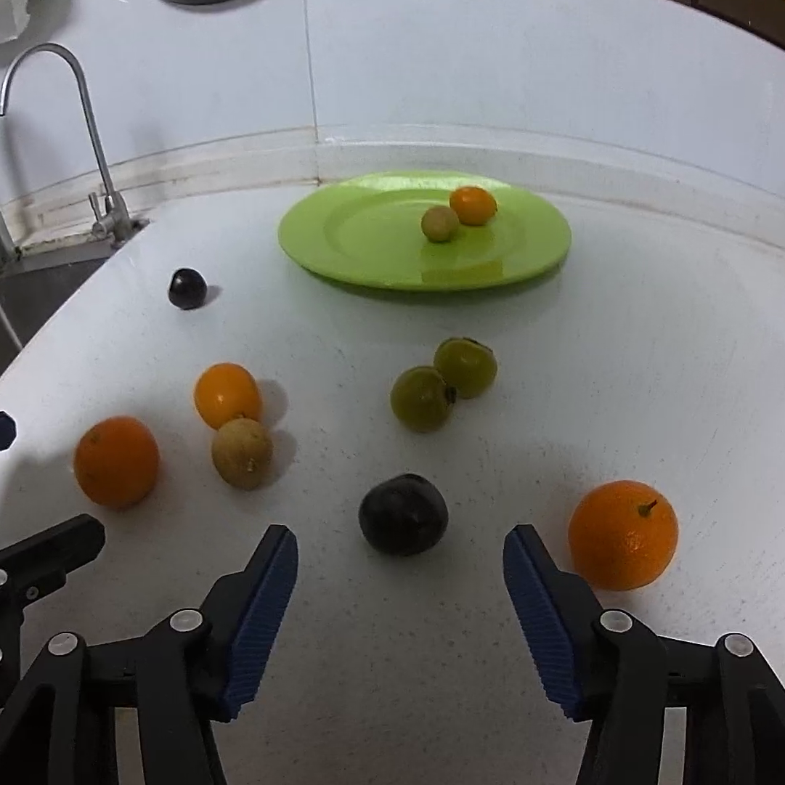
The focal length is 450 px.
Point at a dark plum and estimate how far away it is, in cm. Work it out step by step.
Pixel: (402, 514)
Edges: (364, 536), (443, 497)
Span in pixels = sqrt((443 - 364)**2 + (536 - 497)**2) = 88 px
Real span ~ 3.0 cm
Depth = focal length * real span / span in pixels = 450 * 3.0 / 88 = 15.3 cm
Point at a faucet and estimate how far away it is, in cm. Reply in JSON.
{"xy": [96, 139], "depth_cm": 32.1}
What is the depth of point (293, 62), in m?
0.34
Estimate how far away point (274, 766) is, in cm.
10.6
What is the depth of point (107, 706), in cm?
5.6
